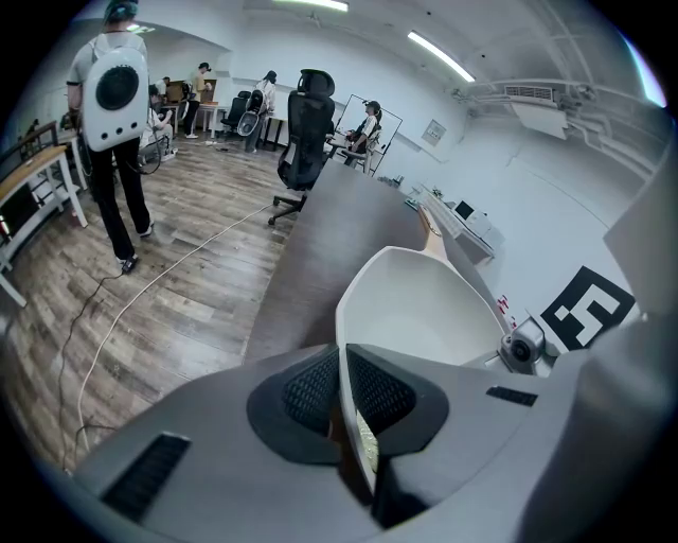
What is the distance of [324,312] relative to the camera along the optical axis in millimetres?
210

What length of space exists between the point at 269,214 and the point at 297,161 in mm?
660

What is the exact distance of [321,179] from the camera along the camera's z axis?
21.14 inches

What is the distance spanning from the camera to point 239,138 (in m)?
2.82

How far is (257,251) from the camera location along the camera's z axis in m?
1.18

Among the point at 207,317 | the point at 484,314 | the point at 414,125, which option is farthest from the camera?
the point at 414,125

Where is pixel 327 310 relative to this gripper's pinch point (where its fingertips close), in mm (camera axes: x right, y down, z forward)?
(-25, 3, 103)

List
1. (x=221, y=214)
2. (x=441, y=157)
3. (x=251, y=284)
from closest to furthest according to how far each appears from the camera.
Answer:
(x=251, y=284) → (x=221, y=214) → (x=441, y=157)

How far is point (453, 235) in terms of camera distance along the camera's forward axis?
1760mm

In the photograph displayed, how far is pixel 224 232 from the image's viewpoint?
115.0 centimetres

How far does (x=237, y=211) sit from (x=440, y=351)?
5.863 feet

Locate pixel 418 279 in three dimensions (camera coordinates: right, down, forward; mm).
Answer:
(122, 17, 235)

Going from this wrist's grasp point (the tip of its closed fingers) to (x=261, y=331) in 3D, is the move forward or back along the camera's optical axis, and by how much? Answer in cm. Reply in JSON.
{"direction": "forward", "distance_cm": 5.0}

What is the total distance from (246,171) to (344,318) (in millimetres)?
2791

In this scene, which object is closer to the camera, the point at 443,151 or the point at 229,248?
the point at 229,248

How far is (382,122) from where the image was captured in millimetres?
3008

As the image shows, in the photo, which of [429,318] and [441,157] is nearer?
[429,318]

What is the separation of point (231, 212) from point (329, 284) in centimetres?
160.8

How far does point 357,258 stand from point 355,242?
0.05 meters

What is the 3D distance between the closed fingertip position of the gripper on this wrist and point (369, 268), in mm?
74

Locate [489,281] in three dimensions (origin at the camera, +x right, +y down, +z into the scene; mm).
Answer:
(2327, 205, 1959)

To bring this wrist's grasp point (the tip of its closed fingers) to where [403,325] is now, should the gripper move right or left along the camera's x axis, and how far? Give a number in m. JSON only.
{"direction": "right", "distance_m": 0.088}

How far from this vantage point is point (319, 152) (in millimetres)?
1037

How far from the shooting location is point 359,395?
0.289 feet

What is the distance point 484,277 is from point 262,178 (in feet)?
12.24

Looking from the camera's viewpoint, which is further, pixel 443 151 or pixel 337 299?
pixel 443 151

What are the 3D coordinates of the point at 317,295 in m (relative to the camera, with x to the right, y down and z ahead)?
(-0.032, 0.038, 0.222)
